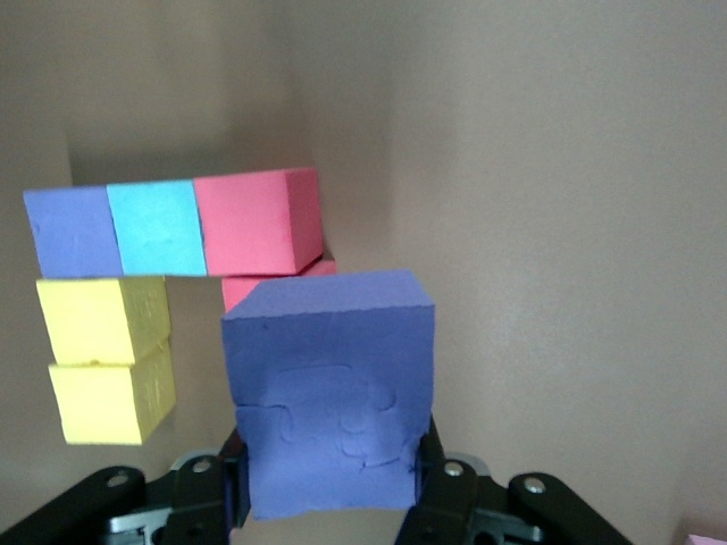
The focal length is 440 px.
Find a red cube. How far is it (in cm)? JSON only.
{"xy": [258, 220], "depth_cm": 26.0}
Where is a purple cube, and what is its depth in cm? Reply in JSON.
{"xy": [72, 232], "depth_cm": 28.4}
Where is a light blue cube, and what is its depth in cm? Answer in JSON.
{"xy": [157, 227], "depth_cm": 27.4}
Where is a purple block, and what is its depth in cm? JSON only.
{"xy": [328, 397], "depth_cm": 12.2}
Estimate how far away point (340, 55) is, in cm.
28.1
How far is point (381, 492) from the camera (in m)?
0.13
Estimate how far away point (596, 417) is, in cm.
31.0
